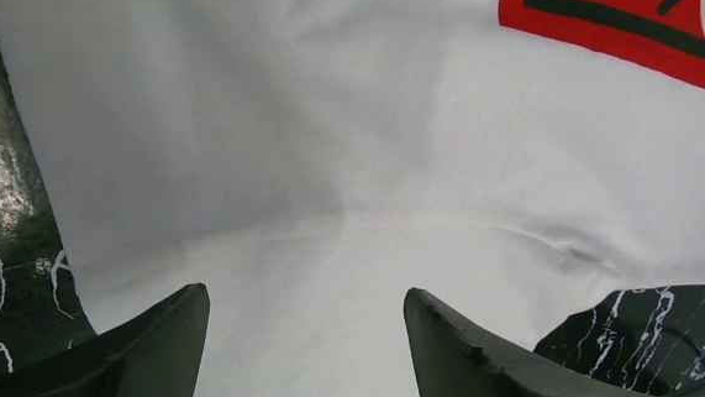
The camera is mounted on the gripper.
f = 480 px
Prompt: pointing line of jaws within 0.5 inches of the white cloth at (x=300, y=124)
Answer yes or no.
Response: No

